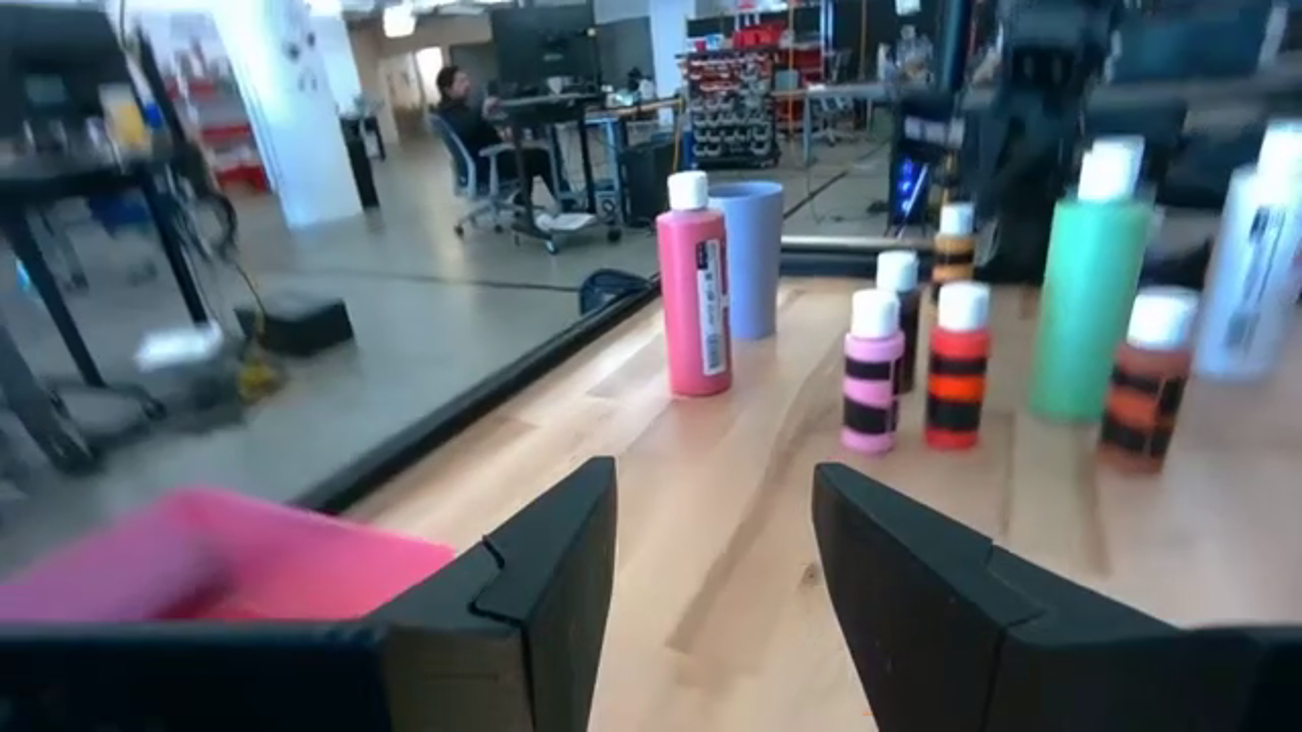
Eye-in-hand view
Query: width of the pink bottle at 688,224? (in centimetres)
Result: ~4.4 centimetres
Query: What is the maximum extent of the pink bottle at 688,224? (in centimetres)
Result: ~15.3 centimetres
Query: depth of the pink bottle at 688,224
(in centimetres)
Result: ~44.7 centimetres
Query: The white cap at 965,295 — depth? (in centimetres)
Result: ~37.7 centimetres
